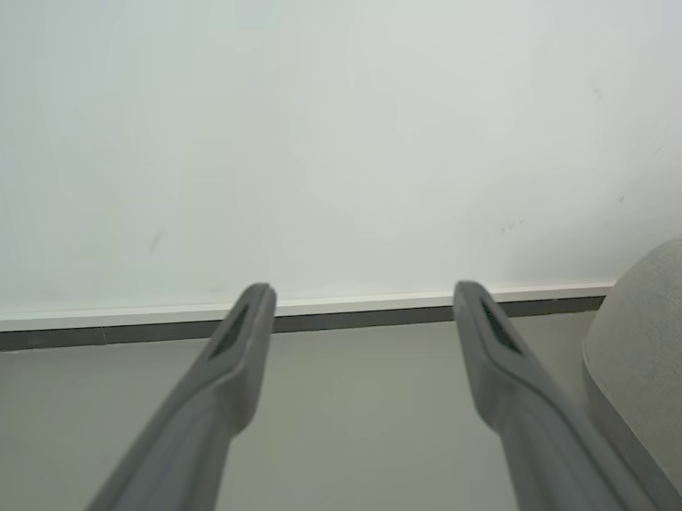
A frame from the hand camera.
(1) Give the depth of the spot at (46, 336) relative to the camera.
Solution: ~71.1 centimeters
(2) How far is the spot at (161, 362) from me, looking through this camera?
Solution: ~71.8 centimeters
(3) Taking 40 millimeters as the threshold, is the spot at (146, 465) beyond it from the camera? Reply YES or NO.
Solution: YES
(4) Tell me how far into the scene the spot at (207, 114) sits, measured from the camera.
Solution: ~57.3 centimeters
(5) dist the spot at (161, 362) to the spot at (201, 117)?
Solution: ~39.2 centimeters
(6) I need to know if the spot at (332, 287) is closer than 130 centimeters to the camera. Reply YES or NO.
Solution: YES
